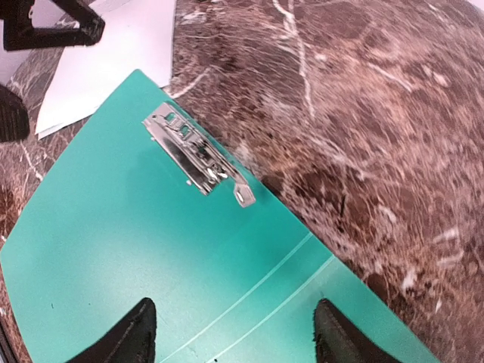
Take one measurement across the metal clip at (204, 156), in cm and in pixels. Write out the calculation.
True size ≈ 2.8 cm
Edges: (186, 173), (214, 147)
Size in the image = sqrt((214 - 186)^2 + (173 - 147)^2) = 38 px
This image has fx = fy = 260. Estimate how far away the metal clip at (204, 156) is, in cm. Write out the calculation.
Depth = focal length * true size / size in the image = 260 * 2.8 / 38 = 19.2 cm
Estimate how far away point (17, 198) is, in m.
0.259
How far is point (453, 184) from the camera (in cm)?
13.9
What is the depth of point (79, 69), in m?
0.289
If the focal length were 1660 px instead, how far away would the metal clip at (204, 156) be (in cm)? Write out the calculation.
Depth = focal length * true size / size in the image = 1660 * 2.8 / 38 = 122.3 cm
